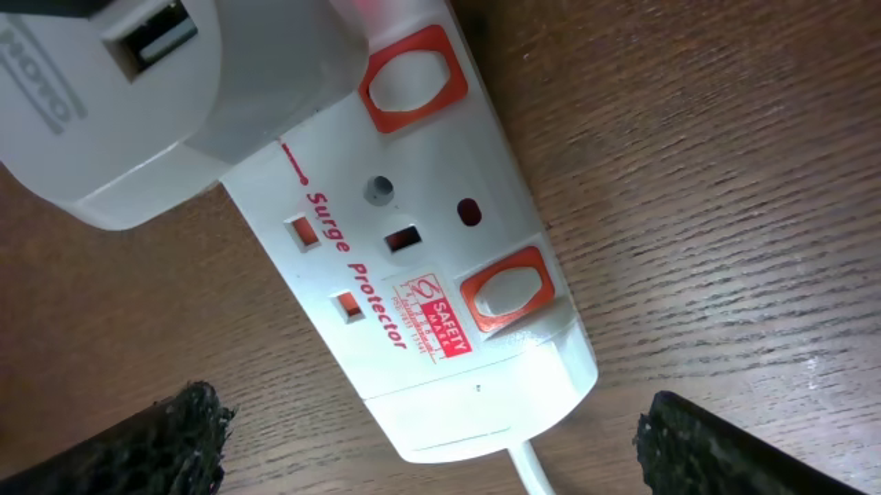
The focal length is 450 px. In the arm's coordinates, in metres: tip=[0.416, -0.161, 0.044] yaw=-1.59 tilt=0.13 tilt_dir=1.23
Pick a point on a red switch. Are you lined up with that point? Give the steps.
Red switch: at (503, 290)
Spot straight below the gripper: (447, 345)
Offset right in the picture ≈ 0.014 m
Offset up in the picture ≈ 0.016 m
Picture right, in the arm's axes = (cos(yaw), sin(yaw)) = (cos(-1.59), sin(-1.59)) = (-0.019, -1.000)
Picture up, in the arm's axes = (-sin(yaw), cos(yaw)) = (1.000, -0.019)
Move = offset right * picture right + offset up * picture up = 0.014 * (-0.019, -1.000) + 0.016 * (1.000, -0.019) = (0.016, -0.014) m
New position = tip + move = (0.416, -0.161) + (0.016, -0.014) = (0.432, -0.175) m
Distance to move = sqrt(0.016^2 + (-0.014)^2) = 0.021 m
Lined up (within 0.02 m)? 0.021 >= 0.02, so no
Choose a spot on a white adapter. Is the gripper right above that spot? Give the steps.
White adapter: at (152, 95)
Spot straight below the gripper: (447, 345)
Offset right in the picture ≈ -0.040 m
Offset up in the picture ≈ 0.063 m
Picture right, in the arm's axes = (cos(yaw), sin(yaw)) = (cos(-1.59), sin(-1.59)) = (-0.019, -1.000)
Picture up, in the arm's axes = (-sin(yaw), cos(yaw)) = (1.000, -0.019)
Move = offset right * picture right + offset up * picture up = -0.040 * (-0.019, -1.000) + 0.063 * (1.000, -0.019) = (0.064, 0.039) m
New position = tip + move = (0.416, -0.161) + (0.064, 0.039) = (0.480, -0.122) m
Distance to move = sqrt(0.064^2 + 0.039^2) = 0.075 m
Lined up (within 0.02 m)? 0.075 >= 0.02, so no
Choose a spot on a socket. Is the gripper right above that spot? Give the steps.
Socket: at (412, 261)
Spot straight below the gripper: (447, 345)
Offset right in the picture ≈ -0.008 m
Offset up in the picture ≈ 0.023 m
Picture right, in the arm's axes = (cos(yaw), sin(yaw)) = (cos(-1.59), sin(-1.59)) = (-0.019, -1.000)
Picture up, in the arm's axes = (-sin(yaw), cos(yaw)) = (1.000, -0.019)
Move = offset right * picture right + offset up * picture up = -0.008 * (-0.019, -1.000) + 0.023 * (1.000, -0.019) = (0.023, 0.008) m
New position = tip + move = (0.416, -0.161) + (0.023, 0.008) = (0.439, -0.153) m
Distance to move = sqrt(0.023^2 + 0.008^2) = 0.024 m
Lined up (within 0.02 m)? 0.024 >= 0.02, so no
